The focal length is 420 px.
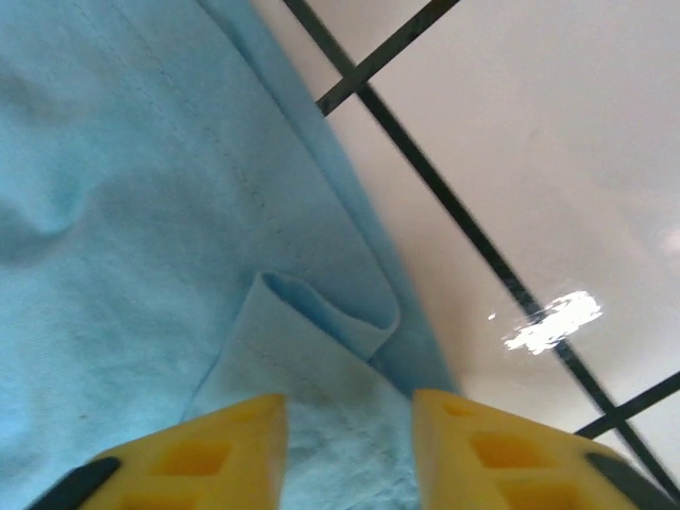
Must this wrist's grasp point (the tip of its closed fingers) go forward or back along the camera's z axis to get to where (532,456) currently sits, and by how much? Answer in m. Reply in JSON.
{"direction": "back", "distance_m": 0.024}

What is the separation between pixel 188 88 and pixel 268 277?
0.155 ft

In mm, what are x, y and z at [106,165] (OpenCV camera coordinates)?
(-55, -22, 99)

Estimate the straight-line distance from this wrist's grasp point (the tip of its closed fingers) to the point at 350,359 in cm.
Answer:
1.3

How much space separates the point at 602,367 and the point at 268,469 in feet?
0.259

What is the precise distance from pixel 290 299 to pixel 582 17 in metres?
0.087

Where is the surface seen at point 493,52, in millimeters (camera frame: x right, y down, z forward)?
(33, -44, 89)

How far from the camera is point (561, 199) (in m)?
0.093

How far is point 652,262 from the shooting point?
93mm

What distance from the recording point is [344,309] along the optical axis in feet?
0.327

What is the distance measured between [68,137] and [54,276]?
34 millimetres

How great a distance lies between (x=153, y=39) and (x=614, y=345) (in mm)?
127

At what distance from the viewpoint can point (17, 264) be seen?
0.104m

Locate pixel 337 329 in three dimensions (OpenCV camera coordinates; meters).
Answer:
(-0.001, 0.017, 0.101)

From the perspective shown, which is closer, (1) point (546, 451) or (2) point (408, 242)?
(1) point (546, 451)

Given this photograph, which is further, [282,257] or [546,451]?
[282,257]

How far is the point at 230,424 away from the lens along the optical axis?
0.246 feet

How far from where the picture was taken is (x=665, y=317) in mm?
94

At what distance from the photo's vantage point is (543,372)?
0.327 feet

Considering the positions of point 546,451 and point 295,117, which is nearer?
point 546,451

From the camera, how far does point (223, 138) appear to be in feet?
0.319

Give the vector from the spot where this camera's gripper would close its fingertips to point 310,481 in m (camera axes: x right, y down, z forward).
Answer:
(-0.010, 0.023, 0.015)

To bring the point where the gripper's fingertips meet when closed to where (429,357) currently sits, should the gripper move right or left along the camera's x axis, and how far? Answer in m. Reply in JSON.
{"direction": "right", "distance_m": 0.020}

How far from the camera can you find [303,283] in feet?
0.326
